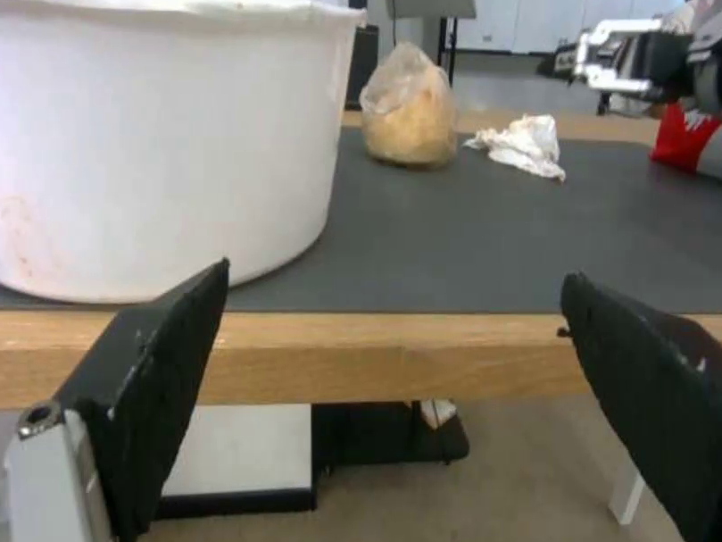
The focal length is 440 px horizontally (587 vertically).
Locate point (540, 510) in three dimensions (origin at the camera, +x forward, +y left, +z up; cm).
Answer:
(116.6, -49.0, -49.0)

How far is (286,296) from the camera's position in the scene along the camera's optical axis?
0.20 meters

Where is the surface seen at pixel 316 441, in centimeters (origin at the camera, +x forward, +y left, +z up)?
(114.0, 11.9, -33.8)

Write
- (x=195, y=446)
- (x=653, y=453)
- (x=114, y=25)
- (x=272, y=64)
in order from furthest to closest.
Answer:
(x=195, y=446), (x=272, y=64), (x=114, y=25), (x=653, y=453)

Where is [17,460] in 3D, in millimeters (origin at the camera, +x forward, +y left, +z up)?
(65, 53, -22)

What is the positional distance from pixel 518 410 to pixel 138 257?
58.61 inches

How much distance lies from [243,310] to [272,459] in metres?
0.97

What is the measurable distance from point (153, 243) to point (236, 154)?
0.134 feet

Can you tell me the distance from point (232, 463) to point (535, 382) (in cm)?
102.1

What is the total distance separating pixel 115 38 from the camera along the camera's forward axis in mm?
136

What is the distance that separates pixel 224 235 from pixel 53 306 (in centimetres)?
7.5

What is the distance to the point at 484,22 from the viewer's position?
113.64 inches

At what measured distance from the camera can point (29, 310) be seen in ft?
0.57

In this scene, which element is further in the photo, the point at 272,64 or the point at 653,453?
the point at 272,64

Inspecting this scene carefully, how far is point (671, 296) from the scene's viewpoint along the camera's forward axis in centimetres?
22.9

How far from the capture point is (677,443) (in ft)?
0.28

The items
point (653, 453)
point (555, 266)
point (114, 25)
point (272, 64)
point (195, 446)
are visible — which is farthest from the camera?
point (195, 446)

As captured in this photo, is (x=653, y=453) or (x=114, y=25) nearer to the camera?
(x=653, y=453)

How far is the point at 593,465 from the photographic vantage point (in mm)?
1306

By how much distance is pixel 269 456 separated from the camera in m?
1.08

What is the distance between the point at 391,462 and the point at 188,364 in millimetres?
1214

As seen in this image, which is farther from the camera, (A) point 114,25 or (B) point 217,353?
(B) point 217,353

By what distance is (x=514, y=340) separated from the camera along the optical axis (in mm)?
187
